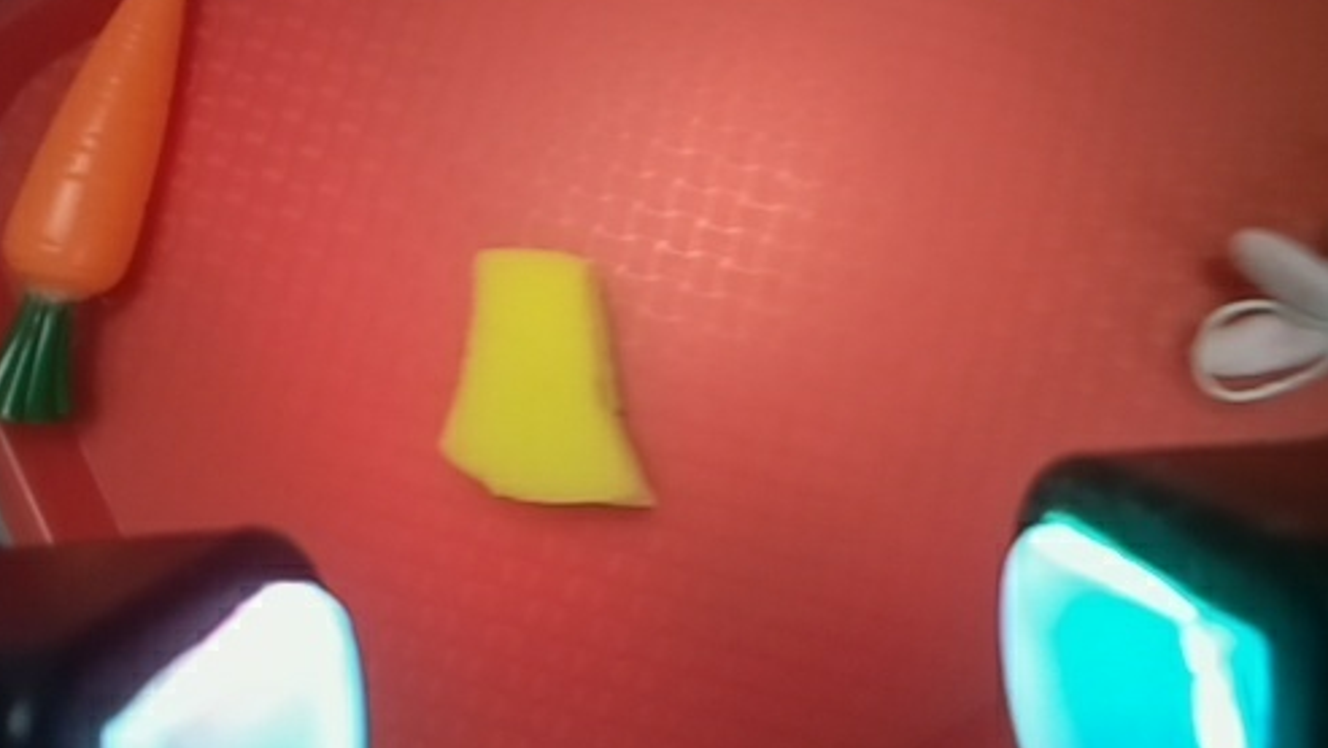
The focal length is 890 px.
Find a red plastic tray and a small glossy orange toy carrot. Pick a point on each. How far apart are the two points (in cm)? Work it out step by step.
Red plastic tray: pixel (902, 106), depth ≈ 23.1 cm
Small glossy orange toy carrot: pixel (74, 222), depth ≈ 21.0 cm
Offset across the image ≈ 20.8 cm
Depth offset = 23.1 - 21.0 = 2.1 cm
Total distance = sqrt(offset across the image^2 + depth offset^2) = sqrt(20.8^2 + 2.1^2) = 20.9 cm
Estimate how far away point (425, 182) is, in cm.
22.9
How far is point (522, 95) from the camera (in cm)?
23.1
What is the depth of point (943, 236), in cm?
22.7
